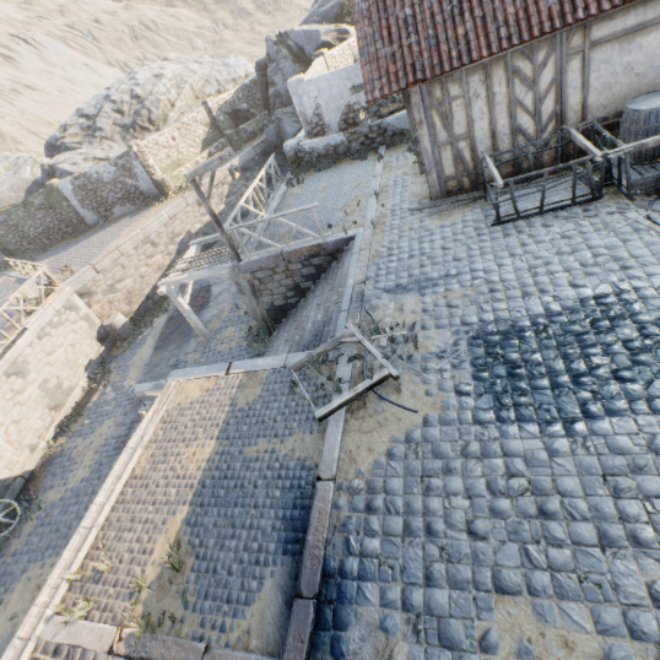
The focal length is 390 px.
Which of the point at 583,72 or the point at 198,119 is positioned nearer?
the point at 583,72

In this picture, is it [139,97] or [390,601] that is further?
[139,97]

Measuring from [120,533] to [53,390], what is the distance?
11.7 meters

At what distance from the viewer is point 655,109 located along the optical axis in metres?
7.58

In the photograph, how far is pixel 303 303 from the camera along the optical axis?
12.3 metres

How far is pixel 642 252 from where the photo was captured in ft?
22.2

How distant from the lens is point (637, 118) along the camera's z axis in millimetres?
7832

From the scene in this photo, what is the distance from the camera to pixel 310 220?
1267 cm

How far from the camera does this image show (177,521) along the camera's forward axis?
6.10m

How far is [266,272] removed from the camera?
40.6ft

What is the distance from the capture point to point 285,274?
12.3 metres

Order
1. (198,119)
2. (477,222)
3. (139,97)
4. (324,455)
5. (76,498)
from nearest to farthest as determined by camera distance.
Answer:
(324,455) < (477,222) < (76,498) < (198,119) < (139,97)

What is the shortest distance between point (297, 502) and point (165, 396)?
4384 millimetres

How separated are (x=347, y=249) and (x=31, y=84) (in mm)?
70818

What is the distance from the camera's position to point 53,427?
48.2ft

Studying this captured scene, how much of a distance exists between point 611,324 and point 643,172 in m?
4.36

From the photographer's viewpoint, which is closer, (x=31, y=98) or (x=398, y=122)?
(x=398, y=122)

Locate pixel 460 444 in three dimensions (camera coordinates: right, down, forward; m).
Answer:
(1.75, 1.54, 5.41)

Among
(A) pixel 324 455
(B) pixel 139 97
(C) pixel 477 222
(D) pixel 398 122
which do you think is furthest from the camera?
(B) pixel 139 97

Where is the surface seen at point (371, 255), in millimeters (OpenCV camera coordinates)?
(999, -1852, 9745)

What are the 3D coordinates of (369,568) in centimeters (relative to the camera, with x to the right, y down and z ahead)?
(46, 279, 469)

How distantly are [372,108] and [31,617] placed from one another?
1677cm

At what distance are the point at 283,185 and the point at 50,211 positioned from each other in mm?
17327
